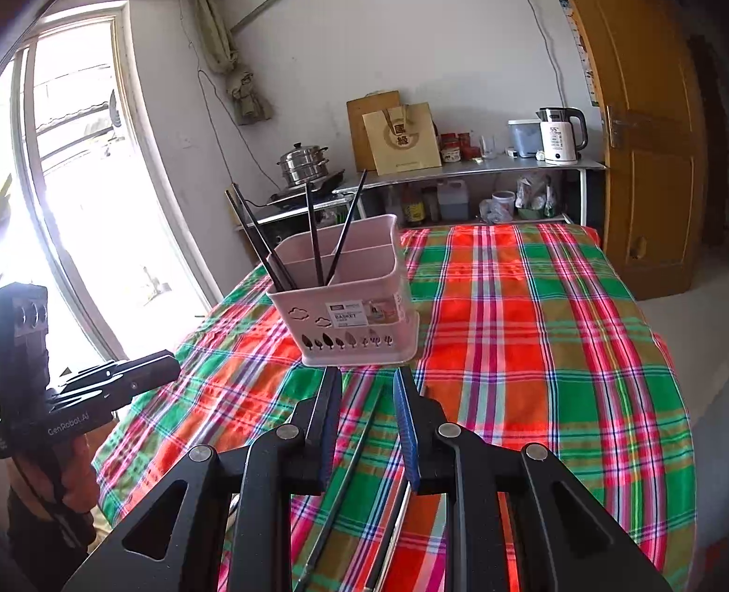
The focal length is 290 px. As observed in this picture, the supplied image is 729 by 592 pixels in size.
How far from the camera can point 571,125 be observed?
2.480ft

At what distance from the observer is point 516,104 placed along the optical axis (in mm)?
1100

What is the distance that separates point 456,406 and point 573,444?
0.390ft

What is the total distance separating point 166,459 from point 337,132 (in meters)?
1.711

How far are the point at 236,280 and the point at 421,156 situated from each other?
1.176 meters

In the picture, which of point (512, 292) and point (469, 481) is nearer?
point (469, 481)

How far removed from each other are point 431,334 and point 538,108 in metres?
1.503

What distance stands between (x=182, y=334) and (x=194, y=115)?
1729 millimetres

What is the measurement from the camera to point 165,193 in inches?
44.73

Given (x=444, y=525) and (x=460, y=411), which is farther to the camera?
(x=460, y=411)

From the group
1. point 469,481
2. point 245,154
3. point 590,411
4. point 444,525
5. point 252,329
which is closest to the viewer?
point 469,481

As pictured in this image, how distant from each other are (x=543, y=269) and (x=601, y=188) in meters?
0.974

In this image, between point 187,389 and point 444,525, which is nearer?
point 444,525

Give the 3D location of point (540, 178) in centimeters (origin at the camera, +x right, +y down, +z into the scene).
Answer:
(82.9, -56.2, 110.2)

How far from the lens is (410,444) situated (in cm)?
7.6

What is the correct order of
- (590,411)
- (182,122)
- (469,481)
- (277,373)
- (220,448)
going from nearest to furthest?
1. (469,481)
2. (590,411)
3. (220,448)
4. (277,373)
5. (182,122)

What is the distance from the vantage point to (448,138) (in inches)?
51.07

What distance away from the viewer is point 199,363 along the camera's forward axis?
0.424m

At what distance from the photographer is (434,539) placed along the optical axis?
0.494 ft

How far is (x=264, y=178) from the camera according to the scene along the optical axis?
5.483ft

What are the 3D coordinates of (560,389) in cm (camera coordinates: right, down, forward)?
(18.6, 8.7, 21.6)

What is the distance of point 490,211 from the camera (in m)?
1.349

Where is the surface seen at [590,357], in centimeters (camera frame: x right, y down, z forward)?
(23.8, 6.2, 23.0)
